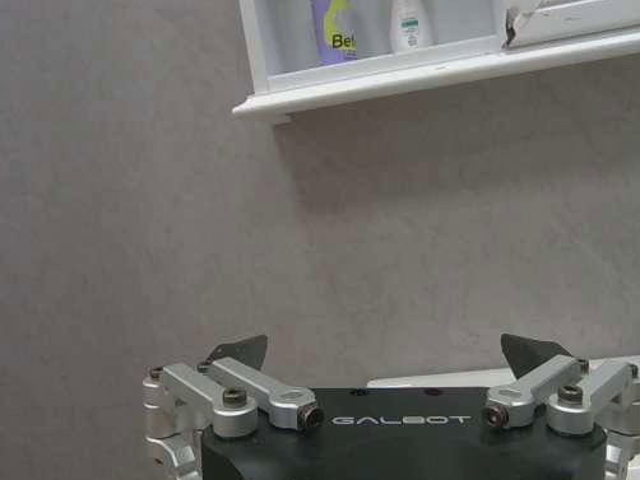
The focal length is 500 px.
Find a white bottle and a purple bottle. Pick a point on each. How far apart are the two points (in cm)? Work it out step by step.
White bottle: at (412, 32), depth ≈ 56.7 cm
Purple bottle: at (333, 12), depth ≈ 56.0 cm
Offset in the image plane ≈ 9.2 cm
Depth offset = 56.7 - 56.0 = 0.7 cm
Total distance = √(offset in the image plane² + depth offset²) = √(9.2² + 0.7²) = 9.2 cm
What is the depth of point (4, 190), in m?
0.734
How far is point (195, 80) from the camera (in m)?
0.672
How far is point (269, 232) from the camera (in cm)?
68.3
